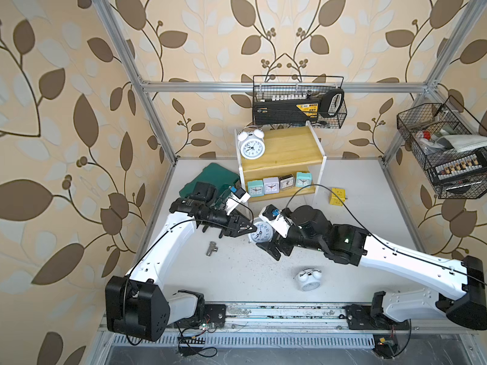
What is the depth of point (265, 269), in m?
0.860
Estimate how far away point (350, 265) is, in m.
0.509
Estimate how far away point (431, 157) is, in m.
0.717
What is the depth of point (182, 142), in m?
1.193
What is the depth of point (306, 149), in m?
0.796
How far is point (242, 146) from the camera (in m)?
0.713
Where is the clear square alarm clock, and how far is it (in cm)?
(286, 182), 87.5 cm
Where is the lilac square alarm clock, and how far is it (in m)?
(271, 185), 0.860 m
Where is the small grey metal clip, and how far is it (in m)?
(212, 247), 0.899 m
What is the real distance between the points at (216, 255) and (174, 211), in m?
0.413
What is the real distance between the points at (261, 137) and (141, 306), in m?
0.519
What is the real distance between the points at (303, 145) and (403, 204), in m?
0.657
